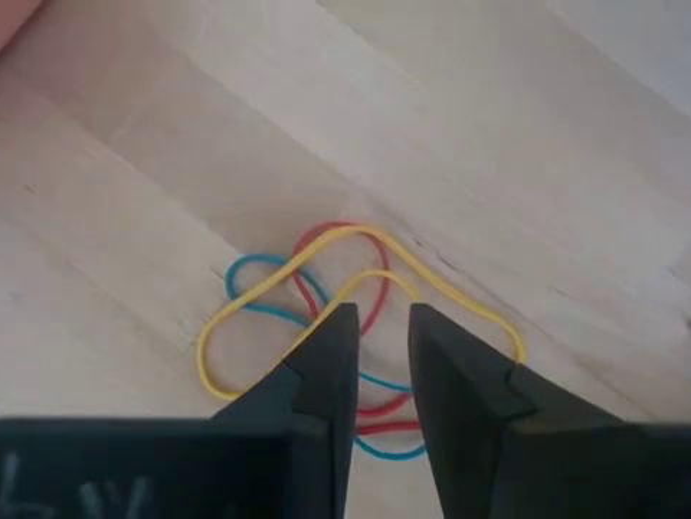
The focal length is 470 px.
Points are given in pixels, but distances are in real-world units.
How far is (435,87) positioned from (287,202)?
0.070m

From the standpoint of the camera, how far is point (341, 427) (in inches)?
3.28

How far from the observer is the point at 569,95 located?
17.2 centimetres

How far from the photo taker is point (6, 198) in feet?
0.603

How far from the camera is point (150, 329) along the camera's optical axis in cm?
18.3

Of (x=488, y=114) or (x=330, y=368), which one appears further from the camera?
(x=488, y=114)

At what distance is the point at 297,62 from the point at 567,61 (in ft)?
0.326

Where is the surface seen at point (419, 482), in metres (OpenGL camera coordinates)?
(0.028, -0.086, -0.180)

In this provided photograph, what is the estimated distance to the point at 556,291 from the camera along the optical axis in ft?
0.573

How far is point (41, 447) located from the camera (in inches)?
1.36

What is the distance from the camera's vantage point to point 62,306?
0.605 ft

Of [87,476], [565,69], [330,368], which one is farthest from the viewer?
[565,69]

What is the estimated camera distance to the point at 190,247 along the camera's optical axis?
181 mm

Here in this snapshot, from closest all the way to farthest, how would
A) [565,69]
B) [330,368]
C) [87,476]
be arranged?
[87,476] < [330,368] < [565,69]

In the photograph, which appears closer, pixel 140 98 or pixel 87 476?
pixel 87 476

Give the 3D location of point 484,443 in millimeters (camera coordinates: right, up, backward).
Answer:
(20, -26, -68)

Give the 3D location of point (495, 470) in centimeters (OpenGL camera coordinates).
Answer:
(2.1, -2.9, -6.4)

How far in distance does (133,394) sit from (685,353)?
0.211 meters

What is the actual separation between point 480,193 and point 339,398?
122 mm

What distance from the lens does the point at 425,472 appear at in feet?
0.591

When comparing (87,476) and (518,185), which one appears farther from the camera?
(518,185)

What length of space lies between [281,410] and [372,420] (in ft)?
0.414

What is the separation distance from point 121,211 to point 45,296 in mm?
47
